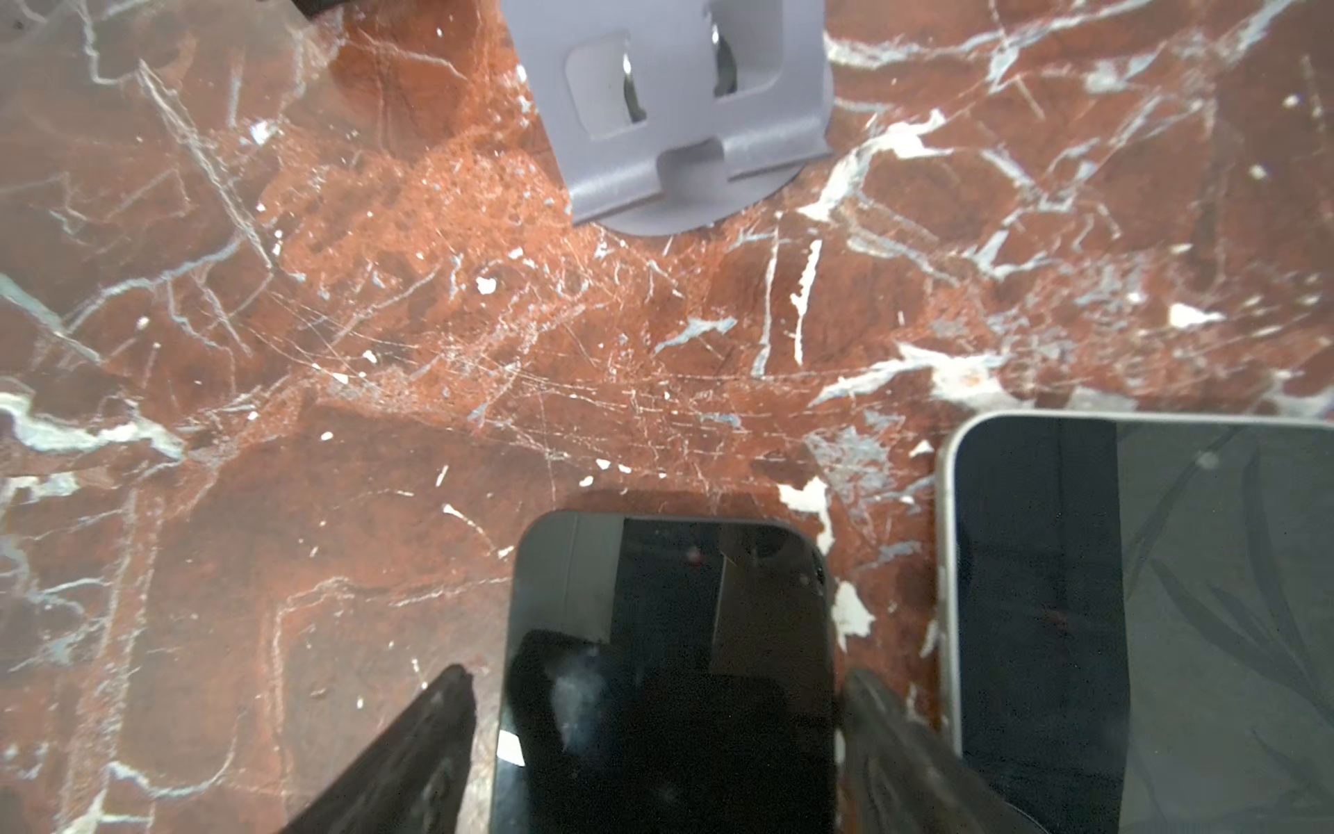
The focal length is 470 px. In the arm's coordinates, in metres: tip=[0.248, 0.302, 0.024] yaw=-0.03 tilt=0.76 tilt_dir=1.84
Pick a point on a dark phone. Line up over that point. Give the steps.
Dark phone: at (670, 672)
Spot straight below the gripper: (652, 680)
Offset right in the image: about 0.004 m
Offset up in the image: about 0.001 m
Image right, in the arm's axes = (cos(yaw), sin(yaw)) = (cos(-0.03), sin(-0.03)) = (1.000, -0.030)
Image up, in the arm's axes = (-sin(yaw), cos(yaw)) = (0.030, 1.000)
Move = offset right * image right + offset up * image up = 0.004 * (1.000, -0.030) + 0.001 * (0.030, 1.000) = (0.004, 0.001) m
Goal = tip + move = (0.248, 0.302) + (0.004, 0.001) = (0.252, 0.303) m
Length of the move = sqrt(0.004^2 + 0.001^2) = 0.004 m
Already lined up (within 0.02 m)? 0.004 < 0.02, so yes
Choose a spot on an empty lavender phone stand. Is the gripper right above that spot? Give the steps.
Empty lavender phone stand: at (686, 108)
Spot straight below the gripper: (652, 680)
Offset right in the image: about 0.015 m
Offset up in the image: about 0.109 m
Image right, in the arm's axes = (cos(yaw), sin(yaw)) = (cos(-0.03), sin(-0.03)) = (1.000, -0.030)
Image up, in the arm's axes = (-sin(yaw), cos(yaw)) = (0.030, 1.000)
Move = offset right * image right + offset up * image up = 0.015 * (1.000, -0.030) + 0.109 * (0.030, 1.000) = (0.018, 0.109) m
Goal = tip + move = (0.248, 0.302) + (0.018, 0.109) = (0.266, 0.411) m
Length of the move = sqrt(0.018^2 + 0.109^2) = 0.110 m
Lined up (within 0.02 m)? 0.110 >= 0.02, so no
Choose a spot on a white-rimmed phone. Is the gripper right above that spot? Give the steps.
White-rimmed phone: at (1141, 614)
Spot straight below the gripper: (652, 680)
Offset right in the image: about 0.092 m
Offset up in the image: about 0.015 m
Image right, in the arm's axes = (cos(yaw), sin(yaw)) = (cos(-0.03), sin(-0.03)) = (1.000, -0.030)
Image up, in the arm's axes = (-sin(yaw), cos(yaw)) = (0.030, 1.000)
Move = offset right * image right + offset up * image up = 0.092 * (1.000, -0.030) + 0.015 * (0.030, 1.000) = (0.092, 0.012) m
Goal = tip + move = (0.248, 0.302) + (0.092, 0.012) = (0.340, 0.314) m
Length of the move = sqrt(0.092^2 + 0.012^2) = 0.093 m
Lined up (within 0.02 m)? 0.093 >= 0.02, so no
